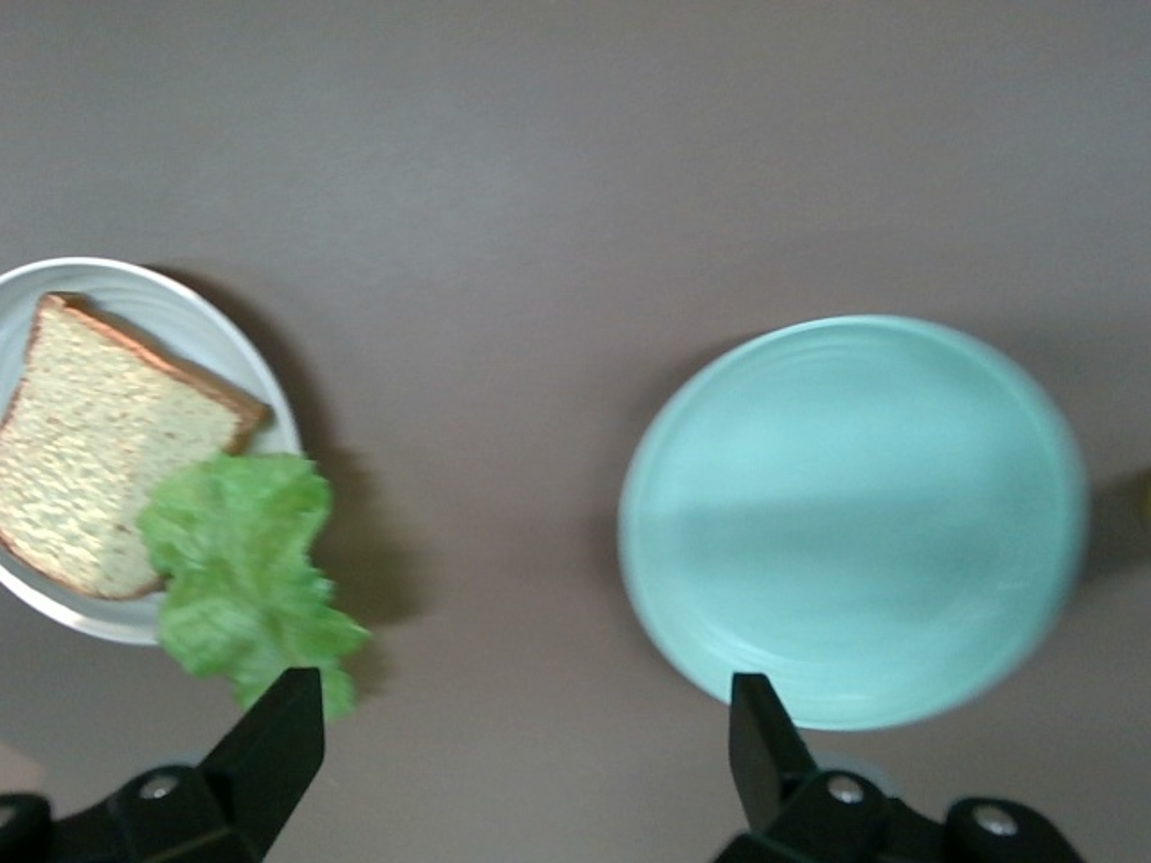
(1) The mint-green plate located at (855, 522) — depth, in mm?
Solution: Estimated at 333mm.
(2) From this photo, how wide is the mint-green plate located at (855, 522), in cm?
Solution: Somewhere near 22.2cm.
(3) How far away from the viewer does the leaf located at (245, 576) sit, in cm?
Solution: Roughly 33.8cm.
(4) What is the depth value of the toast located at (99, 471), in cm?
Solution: I'd estimate 35.2cm.
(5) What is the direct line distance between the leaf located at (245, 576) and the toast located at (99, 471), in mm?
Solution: Straight line: 97mm.
